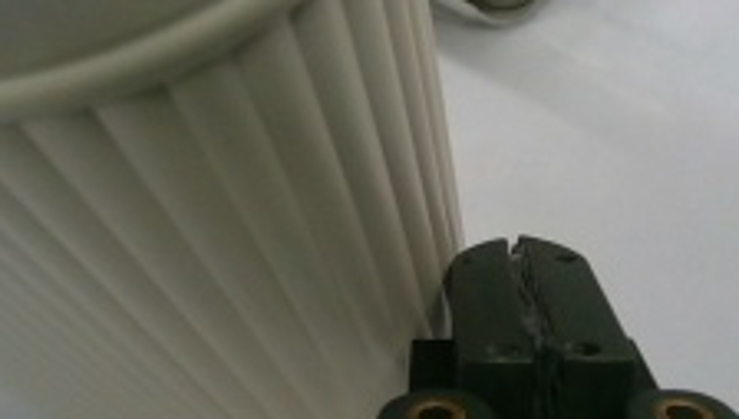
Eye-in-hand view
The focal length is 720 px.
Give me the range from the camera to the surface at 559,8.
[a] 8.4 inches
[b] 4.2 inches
a
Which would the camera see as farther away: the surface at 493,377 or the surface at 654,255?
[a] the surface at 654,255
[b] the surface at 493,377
a
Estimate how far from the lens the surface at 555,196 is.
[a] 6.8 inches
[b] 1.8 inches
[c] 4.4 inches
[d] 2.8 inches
a
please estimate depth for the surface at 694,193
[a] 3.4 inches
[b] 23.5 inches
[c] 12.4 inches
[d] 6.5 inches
d
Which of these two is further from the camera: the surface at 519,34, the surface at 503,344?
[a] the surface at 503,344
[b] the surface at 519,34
b
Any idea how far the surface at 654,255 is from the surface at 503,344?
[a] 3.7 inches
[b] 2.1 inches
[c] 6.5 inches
a
